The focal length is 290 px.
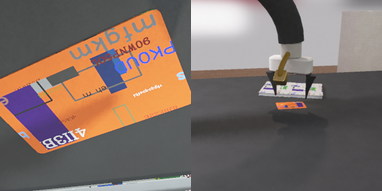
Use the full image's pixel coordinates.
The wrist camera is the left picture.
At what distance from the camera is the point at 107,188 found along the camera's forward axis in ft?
0.610

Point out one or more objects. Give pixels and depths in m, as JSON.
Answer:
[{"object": "card", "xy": [93, 86], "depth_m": 0.131}]

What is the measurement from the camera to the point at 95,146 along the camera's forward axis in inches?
6.37

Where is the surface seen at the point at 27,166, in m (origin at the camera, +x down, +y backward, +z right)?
(0.042, -0.172, -0.040)

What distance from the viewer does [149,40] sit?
116mm

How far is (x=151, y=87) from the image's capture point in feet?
0.437

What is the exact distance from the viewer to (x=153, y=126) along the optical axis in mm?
152

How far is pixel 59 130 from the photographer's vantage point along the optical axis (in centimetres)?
15.1

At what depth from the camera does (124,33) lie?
114mm

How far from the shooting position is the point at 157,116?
0.483ft

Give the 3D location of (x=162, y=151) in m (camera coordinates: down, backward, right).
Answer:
(0.031, -0.167, 0.037)
